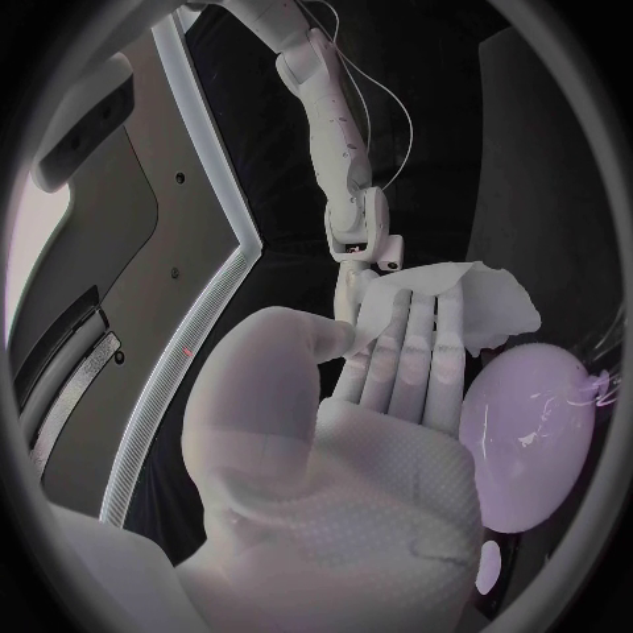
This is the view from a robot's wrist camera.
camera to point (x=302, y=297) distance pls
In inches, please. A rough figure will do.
42 inches
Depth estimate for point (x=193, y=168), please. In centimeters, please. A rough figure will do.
88 centimeters
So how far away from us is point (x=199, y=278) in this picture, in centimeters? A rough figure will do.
109 centimeters
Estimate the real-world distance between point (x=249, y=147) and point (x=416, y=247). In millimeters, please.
1212 millimeters
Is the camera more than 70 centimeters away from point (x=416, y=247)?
yes
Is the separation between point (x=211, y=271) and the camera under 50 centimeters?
no
